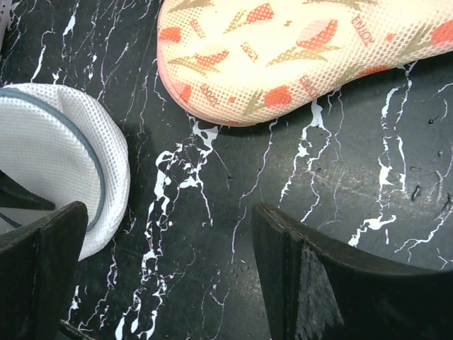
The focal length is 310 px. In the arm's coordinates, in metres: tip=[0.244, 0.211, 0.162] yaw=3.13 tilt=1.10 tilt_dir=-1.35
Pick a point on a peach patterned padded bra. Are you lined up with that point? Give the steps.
Peach patterned padded bra: pixel (255, 54)
Where the gripper would land if lowered straight down: (238, 216)
Offset right in the image ≈ 0.032 m
Offset up in the image ≈ 0.124 m
Image right, in the arm's axes = (cos(yaw), sin(yaw)) = (cos(3.13), sin(3.13)) = (-1.000, 0.012)
Image up, in the arm's axes = (-sin(yaw), cos(yaw)) = (-0.012, -1.000)
Move = offset right · image right + offset up · image up = 0.032 · (-1.000, 0.012) + 0.124 · (-0.012, -1.000) = (-0.033, -0.124) m
Goal = tip + move = (0.244, 0.211) + (-0.033, -0.124) = (0.211, 0.087) m
Distance to move = √((-0.033)² + (-0.124)²) = 0.128 m
Lined up (within 0.02 m)? 0.128 ≥ 0.02, so no
